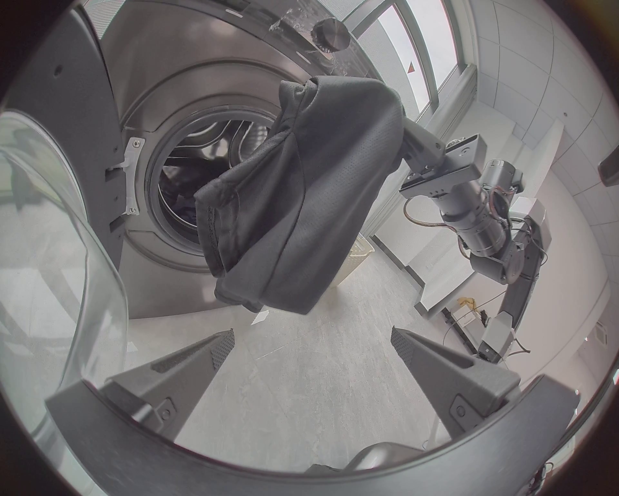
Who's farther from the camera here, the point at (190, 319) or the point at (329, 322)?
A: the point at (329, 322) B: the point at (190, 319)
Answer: A: the point at (329, 322)
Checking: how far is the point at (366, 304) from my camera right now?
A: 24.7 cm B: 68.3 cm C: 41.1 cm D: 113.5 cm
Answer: D: 113.5 cm
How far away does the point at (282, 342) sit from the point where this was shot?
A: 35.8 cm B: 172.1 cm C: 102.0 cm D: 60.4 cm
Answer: D: 60.4 cm
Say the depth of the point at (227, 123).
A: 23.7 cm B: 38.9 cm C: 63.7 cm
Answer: B: 38.9 cm
